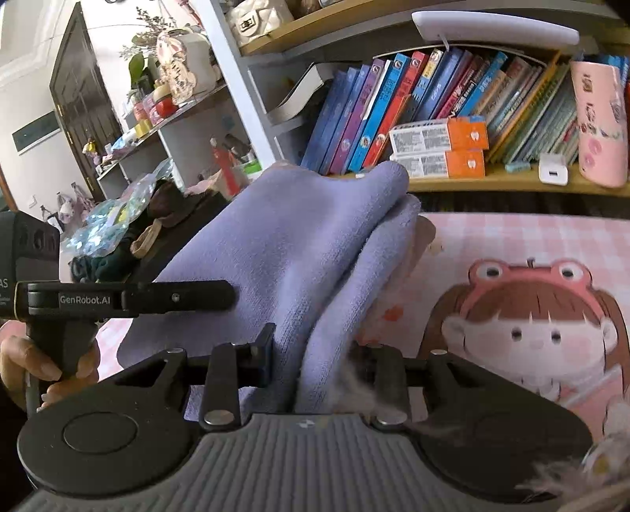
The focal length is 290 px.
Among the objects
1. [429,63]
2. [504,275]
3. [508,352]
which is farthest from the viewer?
[429,63]

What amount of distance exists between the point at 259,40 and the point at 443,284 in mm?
451

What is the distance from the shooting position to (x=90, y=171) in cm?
184.9

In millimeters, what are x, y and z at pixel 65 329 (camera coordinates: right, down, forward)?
(-161, 45, 146)

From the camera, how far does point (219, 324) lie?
0.527 feet

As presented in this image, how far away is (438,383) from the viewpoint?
6.7 centimetres

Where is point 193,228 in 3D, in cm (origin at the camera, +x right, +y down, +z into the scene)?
(-24.8, -7.7, 62.1)

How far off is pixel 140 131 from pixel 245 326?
0.877m

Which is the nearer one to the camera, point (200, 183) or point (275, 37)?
point (275, 37)

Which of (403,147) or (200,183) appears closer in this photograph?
(403,147)

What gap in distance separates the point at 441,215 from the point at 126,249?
2.066 ft

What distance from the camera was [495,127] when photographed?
0.333 meters

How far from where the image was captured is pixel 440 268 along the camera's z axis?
0.288m

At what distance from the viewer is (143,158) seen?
99.9 centimetres

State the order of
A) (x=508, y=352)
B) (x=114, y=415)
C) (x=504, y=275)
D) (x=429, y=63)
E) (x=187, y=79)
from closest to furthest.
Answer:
(x=114, y=415) → (x=508, y=352) → (x=504, y=275) → (x=429, y=63) → (x=187, y=79)

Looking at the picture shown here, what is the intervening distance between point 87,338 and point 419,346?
0.253 m

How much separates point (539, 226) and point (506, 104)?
186 millimetres

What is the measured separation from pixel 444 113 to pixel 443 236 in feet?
0.656

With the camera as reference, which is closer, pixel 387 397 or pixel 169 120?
pixel 387 397

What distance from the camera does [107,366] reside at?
33.1 centimetres

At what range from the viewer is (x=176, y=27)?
56.0 centimetres

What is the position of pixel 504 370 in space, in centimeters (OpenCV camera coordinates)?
(14.5, 7.8, 16.7)

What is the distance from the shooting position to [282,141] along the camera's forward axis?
0.523m
